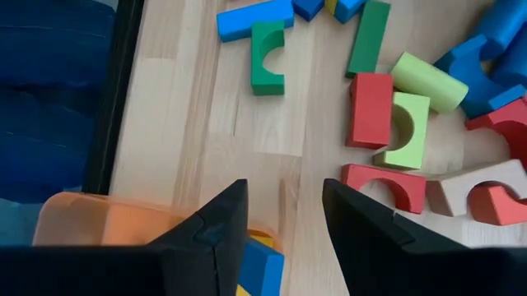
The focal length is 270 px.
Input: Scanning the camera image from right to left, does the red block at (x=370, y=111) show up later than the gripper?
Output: No
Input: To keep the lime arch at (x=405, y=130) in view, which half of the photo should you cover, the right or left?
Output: Left
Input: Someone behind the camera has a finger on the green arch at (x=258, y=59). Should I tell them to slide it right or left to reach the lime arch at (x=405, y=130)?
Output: Right
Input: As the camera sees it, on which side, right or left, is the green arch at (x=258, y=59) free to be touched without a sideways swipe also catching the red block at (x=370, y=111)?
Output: Left
